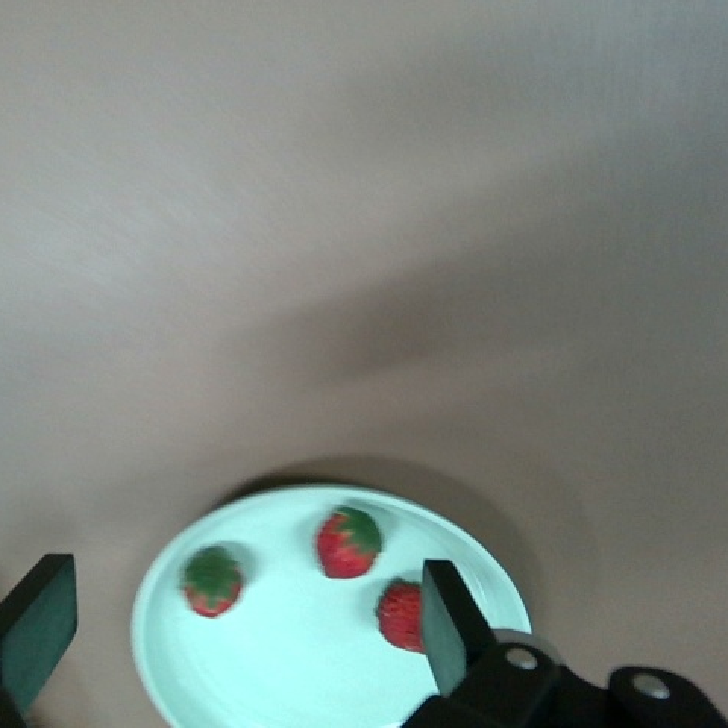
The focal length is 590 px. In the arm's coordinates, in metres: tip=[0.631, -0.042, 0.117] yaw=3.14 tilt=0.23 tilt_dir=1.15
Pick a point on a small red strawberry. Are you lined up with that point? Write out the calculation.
Small red strawberry: pixel (398, 607)
Spot straight below the gripper: (289, 423)
Error right in the picture ~ 0.052 m
Error up in the picture ~ -0.085 m
Picture right, in the arm's axes = (cos(yaw), sin(yaw)) = (cos(3.14), sin(3.14)) = (-1.000, 0.002)
Picture up, in the arm's axes = (-sin(yaw), cos(yaw)) = (-0.002, -1.000)
Move = error right * picture right + error up * picture up = 0.052 * (-1.000, 0.002) + (-0.085) * (-0.002, -1.000) = (-0.052, 0.085) m
Goal = tip + move = (0.631, -0.042) + (-0.052, 0.085) = (0.579, 0.043) m
Distance to move = sqrt((-0.052)**2 + 0.085**2) = 0.100 m
Lined up (within 0.02 m)? 0.100 >= 0.02, so no
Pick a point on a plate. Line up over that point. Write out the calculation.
Plate: pixel (298, 655)
Spot straight below the gripper: (289, 423)
Error right in the picture ~ 0.001 m
Error up in the picture ~ -0.139 m
Picture right, in the arm's axes = (cos(yaw), sin(yaw)) = (cos(3.14), sin(3.14)) = (-1.000, 0.002)
Picture up, in the arm's axes = (-sin(yaw), cos(yaw)) = (-0.002, -1.000)
Move = error right * picture right + error up * picture up = 0.001 * (-1.000, 0.002) + (-0.139) * (-0.002, -1.000) = (-0.001, 0.139) m
Goal = tip + move = (0.631, -0.042) + (-0.001, 0.139) = (0.630, 0.097) m
Distance to move = sqrt((-0.001)**2 + 0.139**2) = 0.139 m
Already lined up (within 0.02 m)? 0.139 >= 0.02, so no
